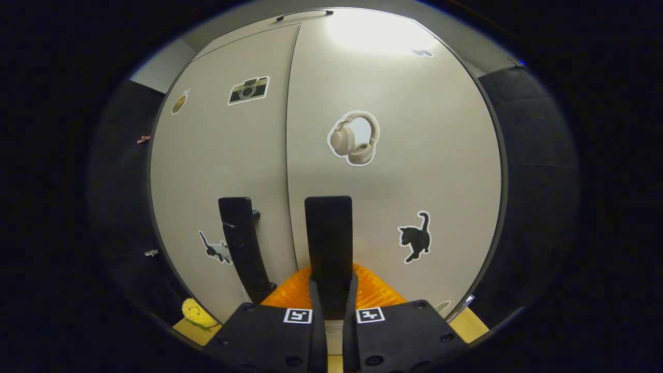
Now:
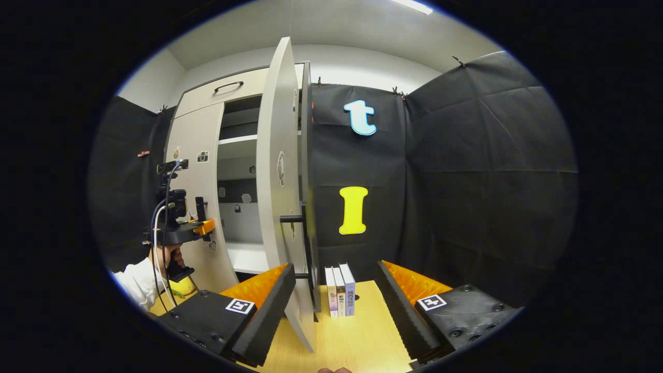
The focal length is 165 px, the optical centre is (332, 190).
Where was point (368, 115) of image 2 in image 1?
hidden
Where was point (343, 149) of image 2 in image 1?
hidden
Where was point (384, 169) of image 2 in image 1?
hidden
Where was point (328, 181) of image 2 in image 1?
hidden
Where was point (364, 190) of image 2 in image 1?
hidden
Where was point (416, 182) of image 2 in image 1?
hidden
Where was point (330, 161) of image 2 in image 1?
hidden
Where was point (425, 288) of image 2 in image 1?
on the gripper
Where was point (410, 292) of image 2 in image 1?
on the gripper
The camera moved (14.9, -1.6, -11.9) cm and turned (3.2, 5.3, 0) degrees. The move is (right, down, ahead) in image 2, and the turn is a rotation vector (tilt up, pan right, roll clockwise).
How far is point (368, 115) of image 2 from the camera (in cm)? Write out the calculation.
Match in image 1: hidden, so can't triangulate
Depth ≈ 87.7 cm
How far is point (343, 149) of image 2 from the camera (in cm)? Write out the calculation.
Match in image 1: hidden, so can't triangulate
Depth ≈ 86.6 cm
